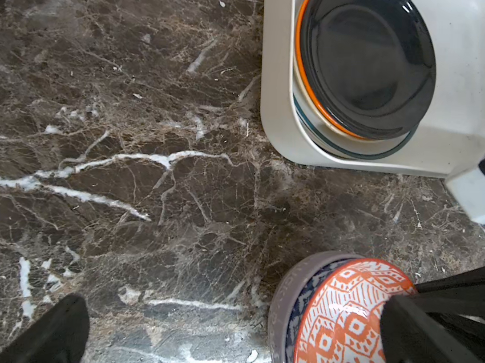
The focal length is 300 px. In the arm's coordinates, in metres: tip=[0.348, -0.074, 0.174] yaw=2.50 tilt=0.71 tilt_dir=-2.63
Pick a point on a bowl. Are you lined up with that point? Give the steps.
Bowl: at (332, 329)
Going straight down, the gripper lands at: (164, 245)
Gap right in the image ≈ 0.102 m
Gap up in the image ≈ -0.046 m
Image right, in the arm's axes = (cos(yaw), sin(yaw)) = (cos(2.50), sin(2.50)) = (-0.801, 0.598)
Image up, in the arm's axes = (-sin(yaw), cos(yaw)) = (-0.598, -0.801)
Move = gap right · image right + gap up · image up = 0.102 · (-0.801, 0.598) + (-0.046) · (-0.598, -0.801) = (-0.054, 0.098) m
New position = tip + move = (0.348, -0.074) + (-0.054, 0.098) = (0.294, 0.024) m
Length of the move = √((-0.054)² + 0.098²) = 0.112 m
Lined up (within 0.02 m)? 0.112 ≥ 0.02, so no
